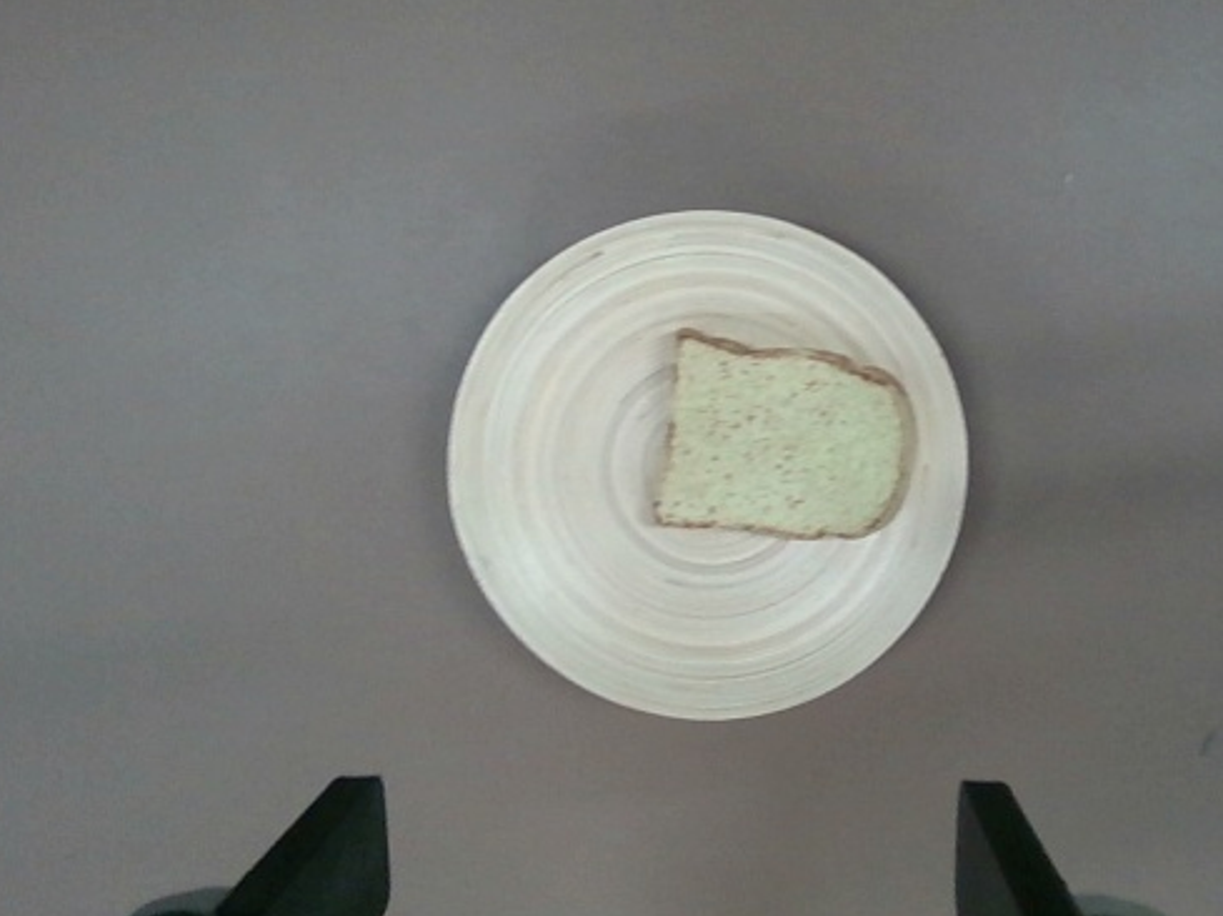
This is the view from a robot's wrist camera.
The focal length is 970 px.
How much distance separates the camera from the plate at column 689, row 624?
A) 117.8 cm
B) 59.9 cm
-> B
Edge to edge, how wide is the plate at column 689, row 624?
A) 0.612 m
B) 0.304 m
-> B
